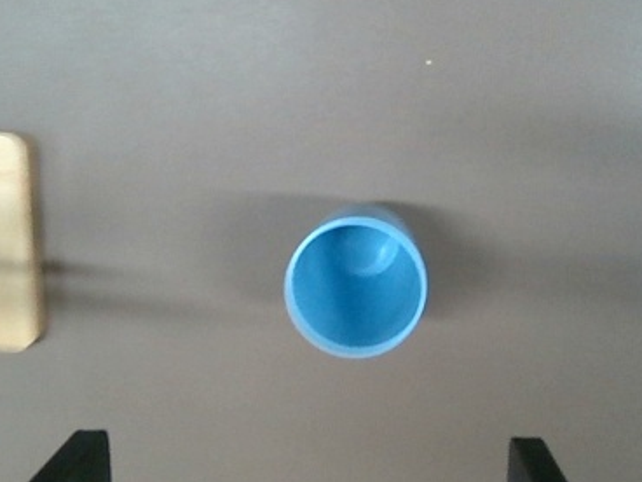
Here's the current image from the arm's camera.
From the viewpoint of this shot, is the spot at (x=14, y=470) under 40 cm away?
no
